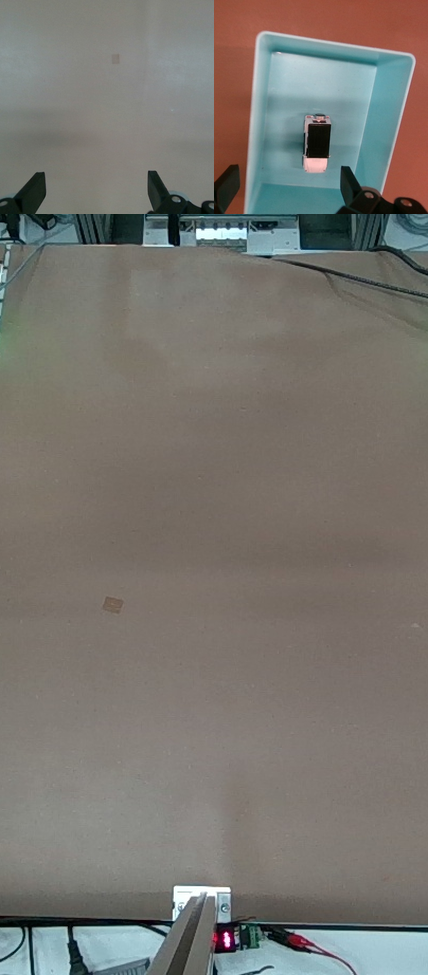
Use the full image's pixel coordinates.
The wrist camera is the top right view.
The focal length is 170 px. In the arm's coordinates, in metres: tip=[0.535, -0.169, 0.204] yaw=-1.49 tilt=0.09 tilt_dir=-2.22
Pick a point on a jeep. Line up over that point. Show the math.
Jeep: at (317, 143)
Going straight down, the gripper lands at: (290, 119)
Offset right in the picture: about 0.047 m
Offset up in the picture: about -0.034 m
Picture right, in the arm's axes = (cos(yaw), sin(yaw)) = (cos(-1.49), sin(-1.49)) = (0.081, -0.997)
Picture up, in the arm's axes = (-sin(yaw), cos(yaw)) = (0.997, 0.081)
Move = offset right * picture right + offset up * picture up = 0.047 * (0.081, -0.997) + (-0.034) * (0.997, 0.081) = (-0.030, -0.050) m
Target = tip + move = (0.535, -0.169) + (-0.030, -0.050) = (0.505, -0.219) m
Distance to move = sqrt((-0.030)^2 + (-0.050)^2) = 0.058 m
Already lined up (within 0.02 m)? 0.058 >= 0.02, so no
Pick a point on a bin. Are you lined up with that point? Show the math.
Bin: at (254, 111)
Going straight down, the gripper lands at: (290, 119)
Offset right in the picture: about -0.055 m
Offset up in the picture: about 0.036 m
Picture right, in the arm's axes = (cos(yaw), sin(yaw)) = (cos(-1.49), sin(-1.49)) = (0.081, -0.997)
Picture up, in the arm's axes = (-sin(yaw), cos(yaw)) = (0.997, 0.081)
Move = offset right * picture right + offset up * picture up = -0.055 * (0.081, -0.997) + 0.036 * (0.997, 0.081) = (0.031, 0.058) m
Target = tip + move = (0.535, -0.169) + (0.031, 0.058) = (0.566, -0.111) m
Distance to move = sqrt(0.031^2 + 0.058^2) = 0.066 m
Lined up (within 0.02 m)? 0.066 >= 0.02, so no
